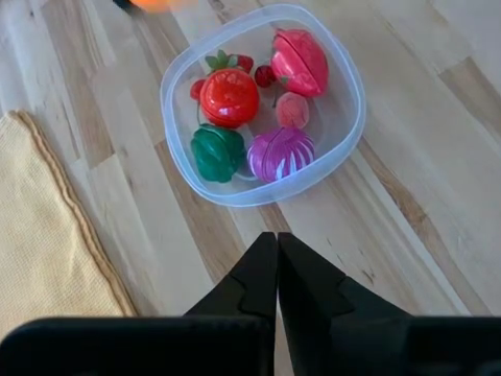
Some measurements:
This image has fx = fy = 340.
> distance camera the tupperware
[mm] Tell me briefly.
The camera sees the tupperware at a depth of 330 mm.
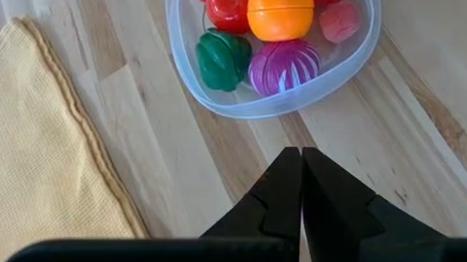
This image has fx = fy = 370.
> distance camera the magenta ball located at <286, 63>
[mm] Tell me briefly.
The camera sees the magenta ball located at <286, 63> at a depth of 276 mm.
